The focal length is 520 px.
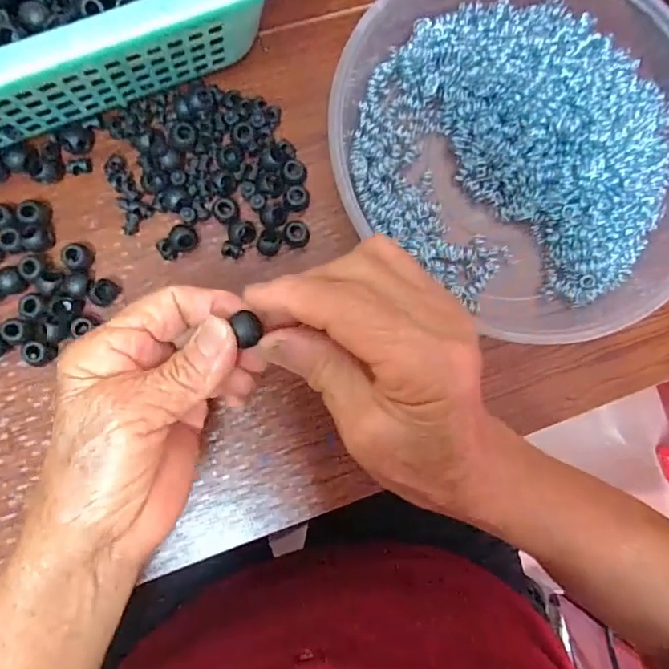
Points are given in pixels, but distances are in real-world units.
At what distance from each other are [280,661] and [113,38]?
30.9 cm

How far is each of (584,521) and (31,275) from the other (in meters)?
0.305

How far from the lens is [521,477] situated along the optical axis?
0.219 metres

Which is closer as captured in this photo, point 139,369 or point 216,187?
point 139,369

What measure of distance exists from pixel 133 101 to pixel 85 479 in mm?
221

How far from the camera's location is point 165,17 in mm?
216

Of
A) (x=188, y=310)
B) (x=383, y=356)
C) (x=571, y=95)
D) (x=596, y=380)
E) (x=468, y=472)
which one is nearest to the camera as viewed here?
(x=383, y=356)

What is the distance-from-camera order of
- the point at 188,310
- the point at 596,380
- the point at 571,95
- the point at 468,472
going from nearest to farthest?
the point at 468,472, the point at 188,310, the point at 571,95, the point at 596,380

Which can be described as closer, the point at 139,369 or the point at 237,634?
the point at 139,369

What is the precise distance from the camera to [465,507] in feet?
0.674

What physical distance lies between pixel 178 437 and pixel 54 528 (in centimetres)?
5.8

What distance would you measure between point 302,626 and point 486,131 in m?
0.310

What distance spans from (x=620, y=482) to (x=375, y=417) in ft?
3.174

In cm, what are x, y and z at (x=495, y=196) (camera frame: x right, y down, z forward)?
(9.8, -8.4, 31.7)

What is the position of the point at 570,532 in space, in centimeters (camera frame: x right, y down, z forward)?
(10.3, 8.6, 22.7)

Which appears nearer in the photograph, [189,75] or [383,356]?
[383,356]

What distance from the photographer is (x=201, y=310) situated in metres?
0.222

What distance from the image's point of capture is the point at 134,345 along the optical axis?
0.694 ft

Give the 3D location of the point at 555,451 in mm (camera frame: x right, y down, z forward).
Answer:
(446, 235, 1049)

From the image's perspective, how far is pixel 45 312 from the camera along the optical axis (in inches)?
11.10

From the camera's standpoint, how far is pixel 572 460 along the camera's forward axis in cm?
102.8

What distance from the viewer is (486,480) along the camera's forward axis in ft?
0.673

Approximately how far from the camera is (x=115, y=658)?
0.359 meters
